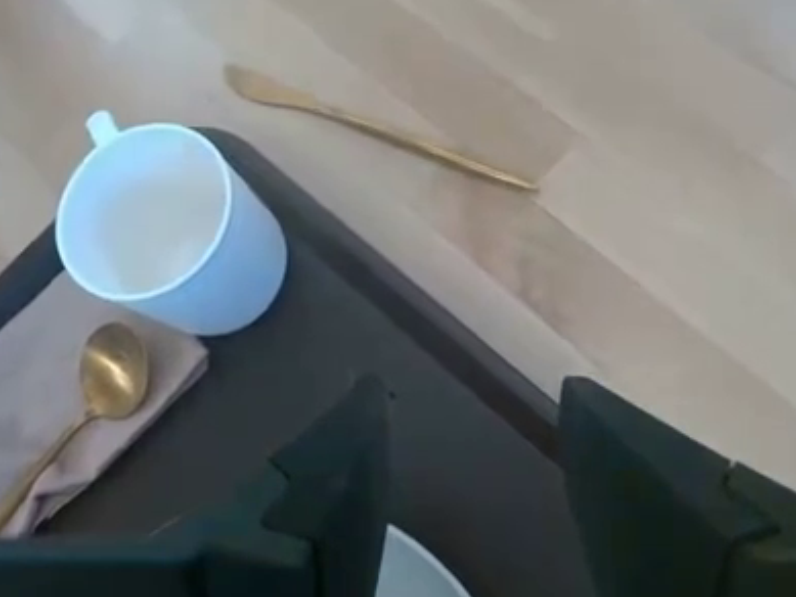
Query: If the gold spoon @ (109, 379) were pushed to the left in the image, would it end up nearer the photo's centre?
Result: no
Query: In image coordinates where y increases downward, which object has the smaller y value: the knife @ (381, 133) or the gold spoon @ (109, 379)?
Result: the knife
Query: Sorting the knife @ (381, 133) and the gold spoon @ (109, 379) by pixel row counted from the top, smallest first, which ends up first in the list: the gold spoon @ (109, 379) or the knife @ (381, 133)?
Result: the knife
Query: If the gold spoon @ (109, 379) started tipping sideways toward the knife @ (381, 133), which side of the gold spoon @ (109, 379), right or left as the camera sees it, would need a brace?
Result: right
